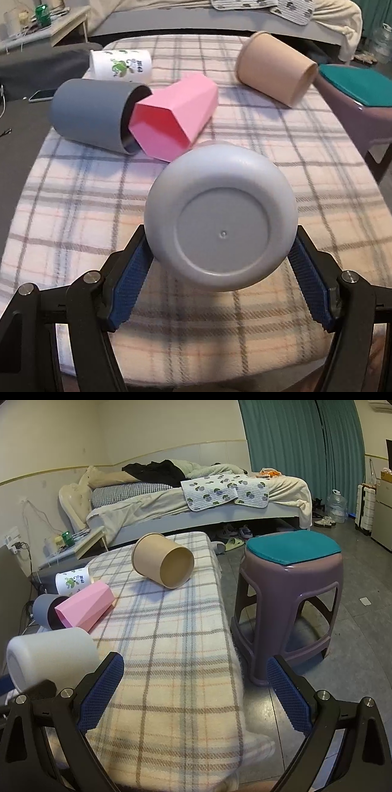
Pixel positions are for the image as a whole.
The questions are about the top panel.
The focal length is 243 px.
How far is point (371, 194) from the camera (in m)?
0.23
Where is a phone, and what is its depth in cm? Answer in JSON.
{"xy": [42, 94], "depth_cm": 63.4}
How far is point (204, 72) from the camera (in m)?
0.37
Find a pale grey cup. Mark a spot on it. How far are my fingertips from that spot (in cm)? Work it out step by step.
Where the fingertips would meet: at (219, 230), depth ≈ 13.1 cm
Pale grey cup: at (221, 219), depth ≈ 9.3 cm
Forward = object depth - fingertip depth = 9.3 - 13.1 = -3.8 cm
Right of the fingertips ≈ 0.1 cm
Down from the fingertips ≈ -1.5 cm
Straight-line distance = √(forward² + right² + down²) = √((-3.8)² + 0.1² + (-1.5)²) = 4.1 cm
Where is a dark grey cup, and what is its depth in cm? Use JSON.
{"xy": [94, 116], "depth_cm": 19.7}
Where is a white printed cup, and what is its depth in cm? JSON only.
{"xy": [121, 65], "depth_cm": 27.4}
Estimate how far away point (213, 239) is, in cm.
9.2
